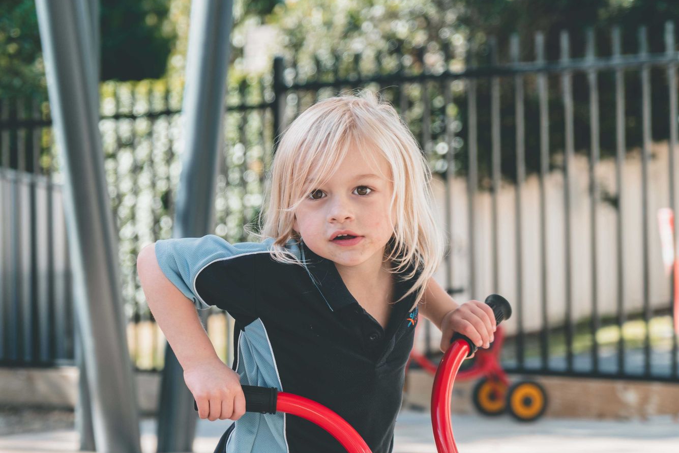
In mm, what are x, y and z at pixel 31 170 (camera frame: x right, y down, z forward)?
(-3592, -649, 8932)

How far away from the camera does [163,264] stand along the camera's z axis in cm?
145

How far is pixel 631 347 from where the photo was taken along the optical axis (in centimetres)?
754

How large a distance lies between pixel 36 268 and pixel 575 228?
5696 mm

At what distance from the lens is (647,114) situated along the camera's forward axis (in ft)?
15.6

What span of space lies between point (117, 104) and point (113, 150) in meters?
4.76

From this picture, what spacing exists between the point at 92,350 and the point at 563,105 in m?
6.40

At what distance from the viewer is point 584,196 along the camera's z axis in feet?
28.7

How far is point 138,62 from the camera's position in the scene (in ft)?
63.4

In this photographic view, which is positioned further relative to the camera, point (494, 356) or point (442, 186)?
point (442, 186)

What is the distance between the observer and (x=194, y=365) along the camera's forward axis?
1.39 meters

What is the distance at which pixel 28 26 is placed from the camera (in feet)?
32.7

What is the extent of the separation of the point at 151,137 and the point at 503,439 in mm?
3091

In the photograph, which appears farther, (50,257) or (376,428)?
(50,257)

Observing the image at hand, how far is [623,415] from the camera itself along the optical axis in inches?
188

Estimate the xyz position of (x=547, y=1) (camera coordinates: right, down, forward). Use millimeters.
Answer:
(2630, -2846, 9761)

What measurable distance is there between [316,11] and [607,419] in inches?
318

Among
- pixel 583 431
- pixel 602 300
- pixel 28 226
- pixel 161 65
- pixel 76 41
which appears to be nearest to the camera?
pixel 76 41

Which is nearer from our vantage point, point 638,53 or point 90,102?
point 90,102

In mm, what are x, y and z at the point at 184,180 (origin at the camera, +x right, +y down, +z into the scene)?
(-728, -217, 3620)

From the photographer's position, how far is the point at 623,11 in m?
9.30

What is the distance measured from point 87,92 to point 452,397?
312 centimetres

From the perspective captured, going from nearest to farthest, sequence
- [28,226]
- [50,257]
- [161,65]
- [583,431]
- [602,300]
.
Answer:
[583,431] → [50,257] → [28,226] → [602,300] → [161,65]
